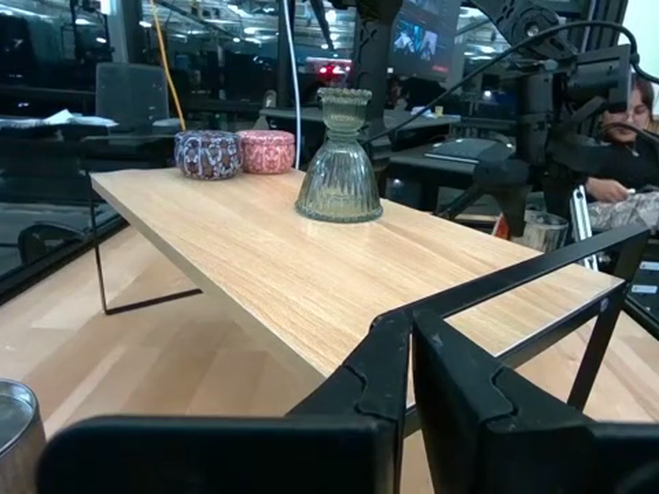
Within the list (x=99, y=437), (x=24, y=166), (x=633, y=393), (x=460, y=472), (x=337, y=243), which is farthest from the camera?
(x=24, y=166)

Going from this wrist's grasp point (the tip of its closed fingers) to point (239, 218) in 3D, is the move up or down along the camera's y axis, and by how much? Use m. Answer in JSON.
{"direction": "up", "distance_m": 0.040}

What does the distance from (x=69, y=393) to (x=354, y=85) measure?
54.1 centimetres

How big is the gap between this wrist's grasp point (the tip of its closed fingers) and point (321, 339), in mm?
73

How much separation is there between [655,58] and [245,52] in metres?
3.121

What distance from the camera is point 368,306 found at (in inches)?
7.99

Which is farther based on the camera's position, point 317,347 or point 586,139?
point 586,139

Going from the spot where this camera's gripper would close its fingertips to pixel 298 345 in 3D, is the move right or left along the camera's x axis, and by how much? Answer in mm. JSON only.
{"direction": "left", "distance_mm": 31}

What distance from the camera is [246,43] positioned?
344.1 cm

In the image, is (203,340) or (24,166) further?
(24,166)

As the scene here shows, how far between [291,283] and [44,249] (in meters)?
0.524

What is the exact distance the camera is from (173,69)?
3476 mm

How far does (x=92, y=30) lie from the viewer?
134.39 inches

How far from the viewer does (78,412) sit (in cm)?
34.4

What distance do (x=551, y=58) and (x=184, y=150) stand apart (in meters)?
0.435

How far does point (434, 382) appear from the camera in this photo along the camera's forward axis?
3.14 inches

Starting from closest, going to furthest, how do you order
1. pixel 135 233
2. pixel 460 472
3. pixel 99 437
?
pixel 99 437
pixel 460 472
pixel 135 233

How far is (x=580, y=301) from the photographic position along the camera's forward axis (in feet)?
0.704

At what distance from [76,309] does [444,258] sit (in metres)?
0.408

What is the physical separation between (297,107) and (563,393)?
3.845 feet

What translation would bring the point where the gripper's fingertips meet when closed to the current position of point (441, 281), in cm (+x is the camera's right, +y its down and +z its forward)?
(4.0, -0.2, 12.2)

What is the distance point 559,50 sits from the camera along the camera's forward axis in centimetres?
50.7

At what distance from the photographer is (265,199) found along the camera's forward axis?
0.371 metres

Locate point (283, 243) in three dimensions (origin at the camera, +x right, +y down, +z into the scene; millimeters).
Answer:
(-27, -2, 274)

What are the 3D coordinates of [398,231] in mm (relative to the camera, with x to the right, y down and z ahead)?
(49, -11, 310)

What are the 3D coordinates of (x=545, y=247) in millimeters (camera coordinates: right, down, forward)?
(280, 1, 554)

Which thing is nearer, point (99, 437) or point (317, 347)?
point (99, 437)
